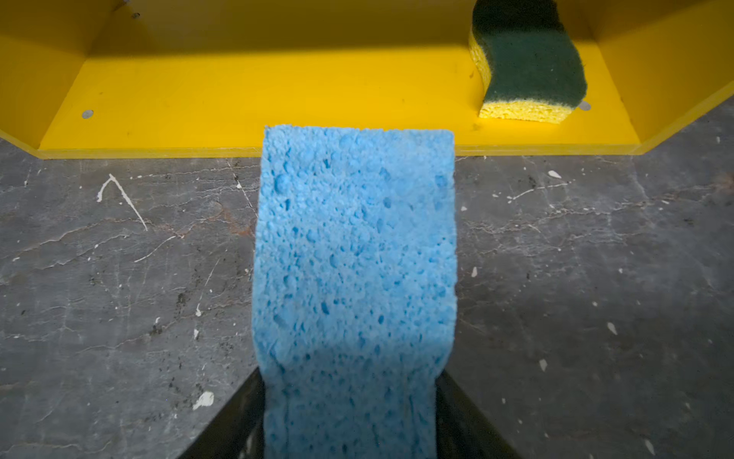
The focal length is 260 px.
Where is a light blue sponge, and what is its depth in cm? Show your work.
Location: (355, 298)
Edge pixels: (253, 292), (454, 294)
Apparent size = sqrt((454 - 253)**2 + (294 - 292)**2) = 201 px
True size ~ 5.8 cm
Distance = focal length * true size / apparent size = 260 * 5.8 / 201 = 7.5 cm
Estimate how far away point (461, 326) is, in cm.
16.5
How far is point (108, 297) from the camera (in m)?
0.18
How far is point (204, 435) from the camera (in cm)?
6.4
